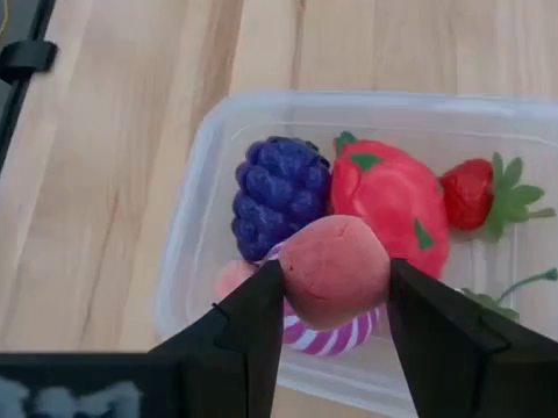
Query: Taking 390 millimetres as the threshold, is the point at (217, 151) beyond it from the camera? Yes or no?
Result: no
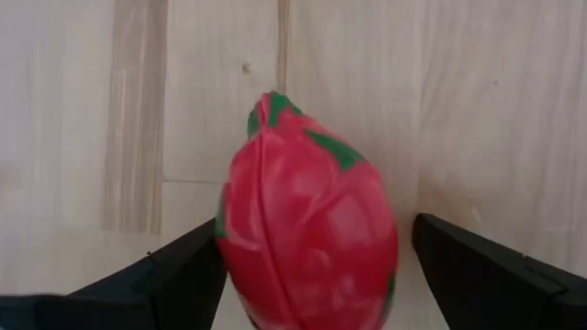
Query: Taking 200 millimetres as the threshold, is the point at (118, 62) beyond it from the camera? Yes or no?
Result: no
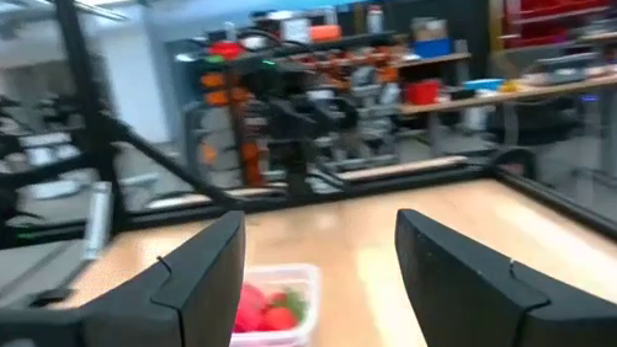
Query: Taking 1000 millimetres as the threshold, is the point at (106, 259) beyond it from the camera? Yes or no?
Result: no
